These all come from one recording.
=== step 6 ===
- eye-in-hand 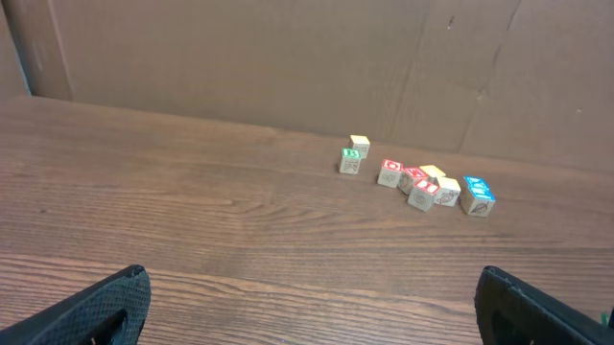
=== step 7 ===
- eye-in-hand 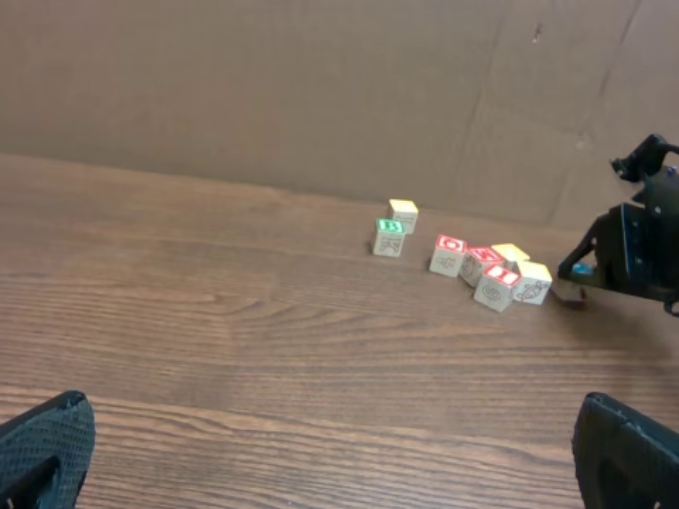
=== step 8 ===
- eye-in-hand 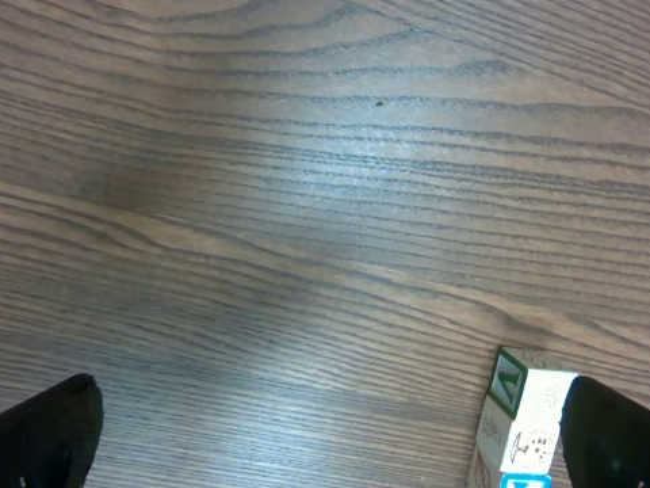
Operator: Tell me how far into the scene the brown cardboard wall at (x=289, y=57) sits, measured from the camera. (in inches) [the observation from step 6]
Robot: 22.0 inches.
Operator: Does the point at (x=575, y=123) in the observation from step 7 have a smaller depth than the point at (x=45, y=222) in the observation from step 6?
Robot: No.
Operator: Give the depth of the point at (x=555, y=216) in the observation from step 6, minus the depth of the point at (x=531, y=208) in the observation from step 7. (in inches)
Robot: -6.3 inches.
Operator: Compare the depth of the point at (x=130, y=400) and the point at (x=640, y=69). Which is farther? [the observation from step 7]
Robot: The point at (x=640, y=69).
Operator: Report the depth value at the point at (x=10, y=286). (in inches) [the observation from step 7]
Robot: 14.3 inches.
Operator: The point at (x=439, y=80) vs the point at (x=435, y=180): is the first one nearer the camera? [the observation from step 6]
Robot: No.
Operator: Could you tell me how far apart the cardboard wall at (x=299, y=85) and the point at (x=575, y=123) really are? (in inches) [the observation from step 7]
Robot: 13.5 inches.
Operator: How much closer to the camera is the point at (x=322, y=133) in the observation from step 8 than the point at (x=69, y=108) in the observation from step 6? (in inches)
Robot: 13.8 inches.
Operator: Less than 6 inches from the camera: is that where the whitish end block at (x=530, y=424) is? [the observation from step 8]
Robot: No.
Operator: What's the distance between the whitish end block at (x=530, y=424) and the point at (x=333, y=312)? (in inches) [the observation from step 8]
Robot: 4.7 inches.
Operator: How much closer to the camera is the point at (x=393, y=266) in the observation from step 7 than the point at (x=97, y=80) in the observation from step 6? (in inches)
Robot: 4.5 inches.
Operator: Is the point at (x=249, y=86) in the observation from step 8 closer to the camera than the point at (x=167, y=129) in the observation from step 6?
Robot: Yes.
